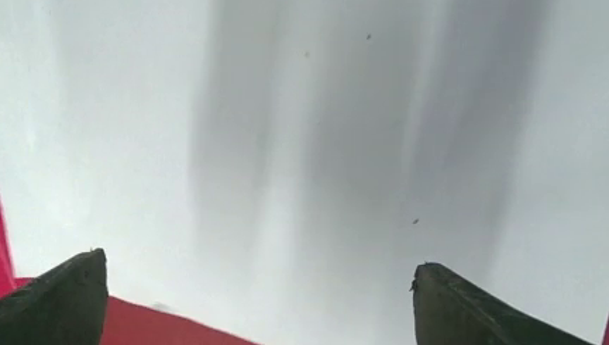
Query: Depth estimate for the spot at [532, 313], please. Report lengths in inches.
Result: 7.8 in
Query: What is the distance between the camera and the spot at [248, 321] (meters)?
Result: 0.230 m
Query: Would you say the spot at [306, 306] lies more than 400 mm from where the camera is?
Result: no
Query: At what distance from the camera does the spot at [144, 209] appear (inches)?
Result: 8.7 in
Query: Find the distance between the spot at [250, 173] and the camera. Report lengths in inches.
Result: 8.0 in
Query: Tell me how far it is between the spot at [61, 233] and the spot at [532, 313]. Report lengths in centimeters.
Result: 17.5 cm
